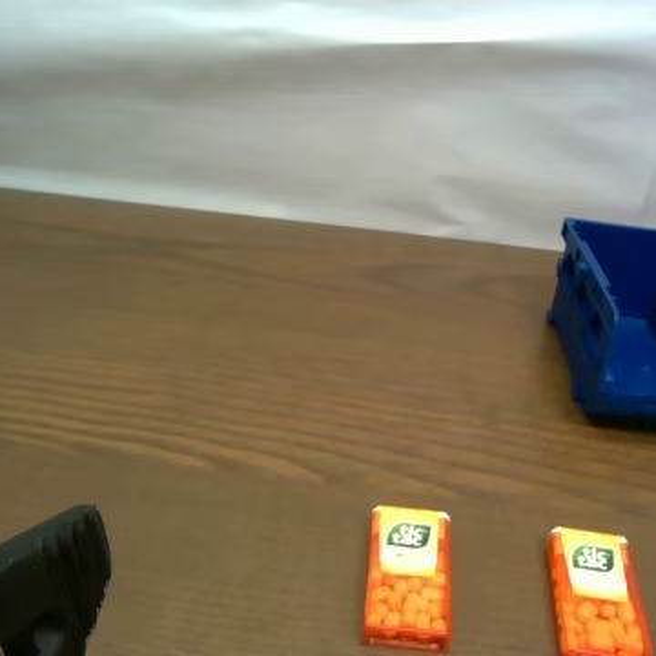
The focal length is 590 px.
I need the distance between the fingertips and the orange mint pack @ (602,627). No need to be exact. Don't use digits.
Twenty centimetres

